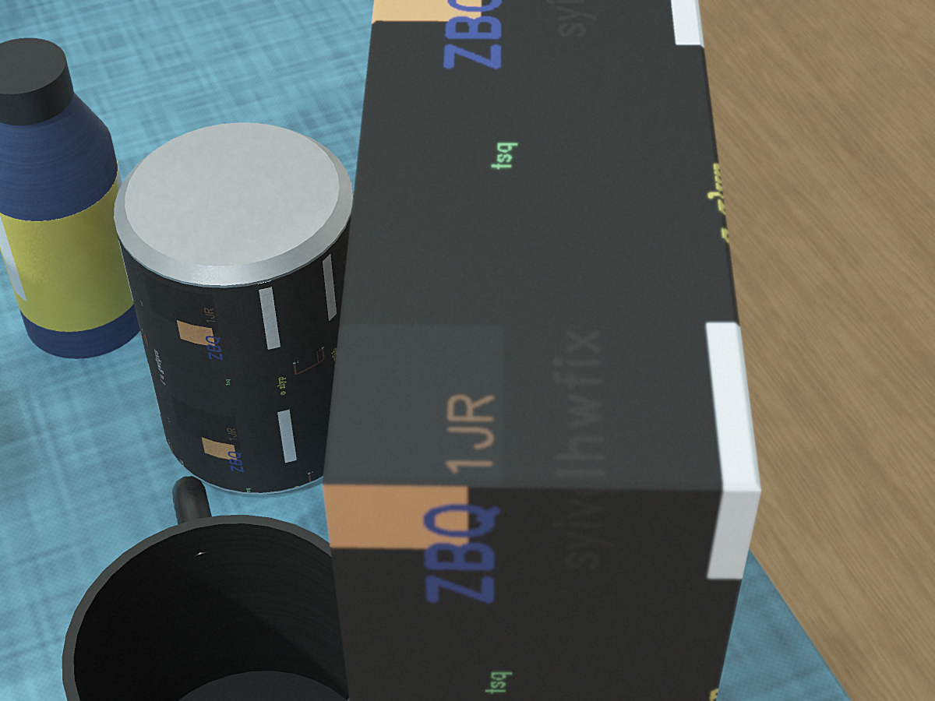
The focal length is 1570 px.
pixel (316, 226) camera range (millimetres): 473
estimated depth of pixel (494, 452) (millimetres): 212
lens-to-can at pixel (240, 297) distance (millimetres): 466
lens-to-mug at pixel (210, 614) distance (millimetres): 464
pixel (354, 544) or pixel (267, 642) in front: pixel (354, 544)
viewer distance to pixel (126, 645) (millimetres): 444
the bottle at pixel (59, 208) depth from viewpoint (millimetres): 532
